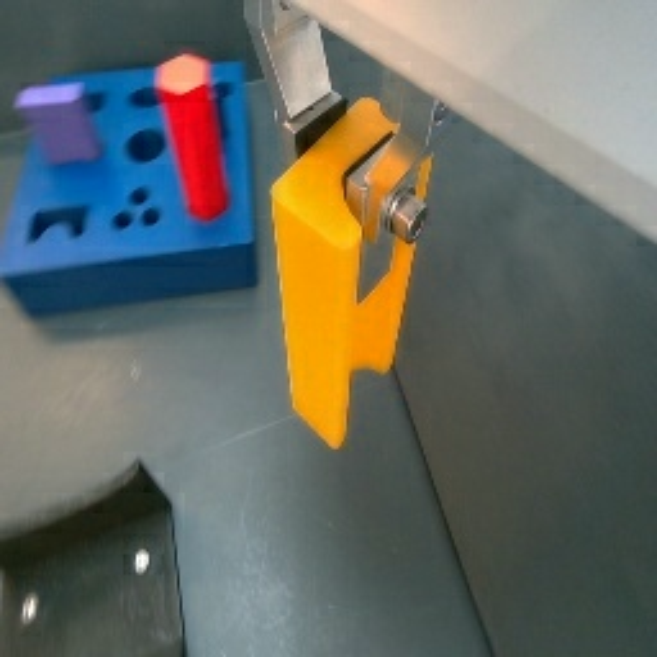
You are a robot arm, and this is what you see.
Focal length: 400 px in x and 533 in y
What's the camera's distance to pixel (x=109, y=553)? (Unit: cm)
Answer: Roughly 29.7 centimeters
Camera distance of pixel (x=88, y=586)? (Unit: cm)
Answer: Roughly 28.7 centimeters
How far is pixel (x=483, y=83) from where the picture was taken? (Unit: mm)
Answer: Roughly 72 millimeters
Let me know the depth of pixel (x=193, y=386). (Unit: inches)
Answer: Roughly 14.4 inches
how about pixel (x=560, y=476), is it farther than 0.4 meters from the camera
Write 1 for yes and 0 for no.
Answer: 0
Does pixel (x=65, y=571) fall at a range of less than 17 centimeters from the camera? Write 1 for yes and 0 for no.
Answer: 0
